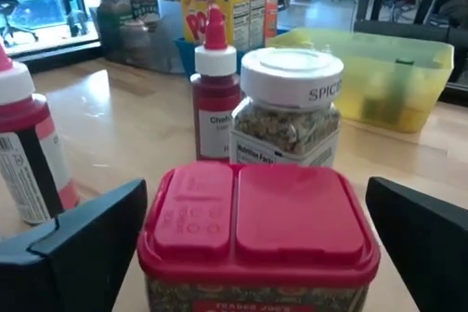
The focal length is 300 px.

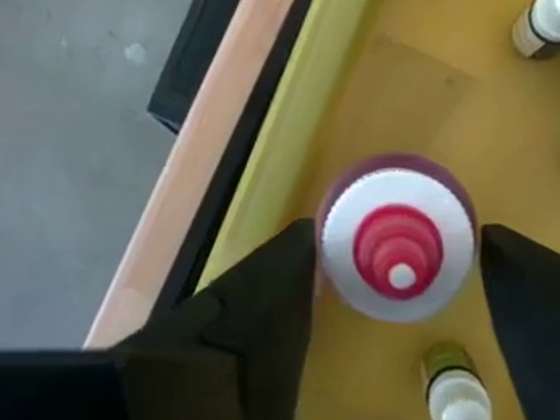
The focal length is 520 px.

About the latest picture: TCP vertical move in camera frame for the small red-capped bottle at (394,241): Up
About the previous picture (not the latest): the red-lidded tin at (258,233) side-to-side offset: Left: 0.4 cm
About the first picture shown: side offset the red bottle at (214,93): Left: 2.5 cm
